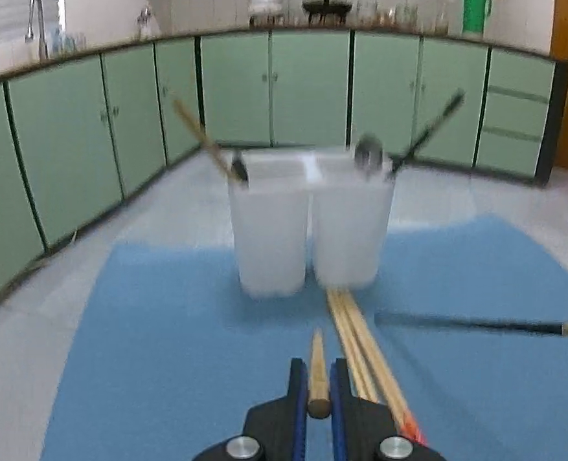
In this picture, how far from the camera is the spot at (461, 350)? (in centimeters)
Roughly 30.7cm from the viewpoint.
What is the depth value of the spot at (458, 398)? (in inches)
Looks like 10.4in.
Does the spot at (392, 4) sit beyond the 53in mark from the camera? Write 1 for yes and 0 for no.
1
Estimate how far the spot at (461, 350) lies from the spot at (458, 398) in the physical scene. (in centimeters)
Somewhere around 5.4cm.
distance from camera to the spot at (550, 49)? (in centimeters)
About 198.0cm.
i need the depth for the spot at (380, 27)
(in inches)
Estimated at 73.9in.
